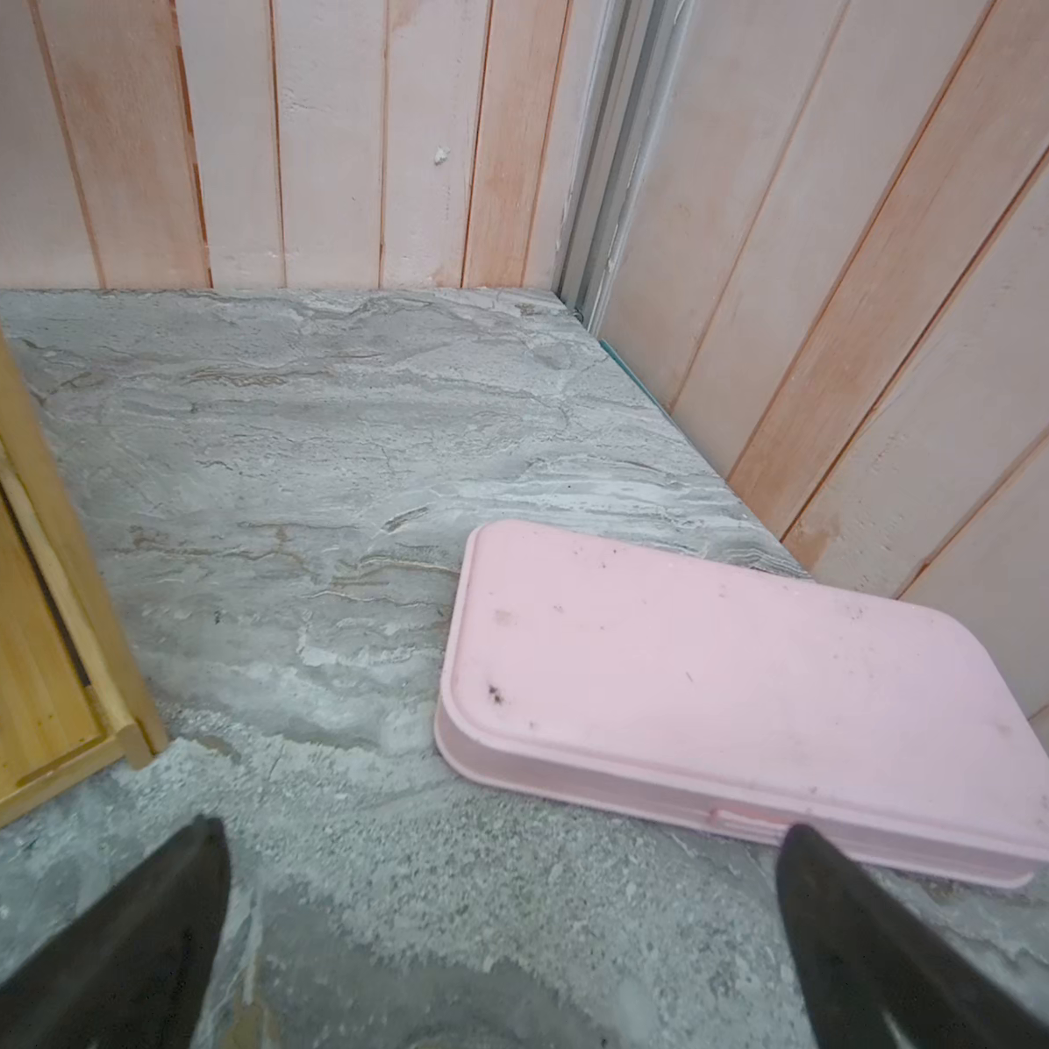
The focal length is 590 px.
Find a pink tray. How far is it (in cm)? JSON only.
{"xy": [671, 688], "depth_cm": 19.0}
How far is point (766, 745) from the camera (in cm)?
18.3
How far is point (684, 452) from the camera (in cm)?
34.8
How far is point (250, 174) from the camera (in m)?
0.369
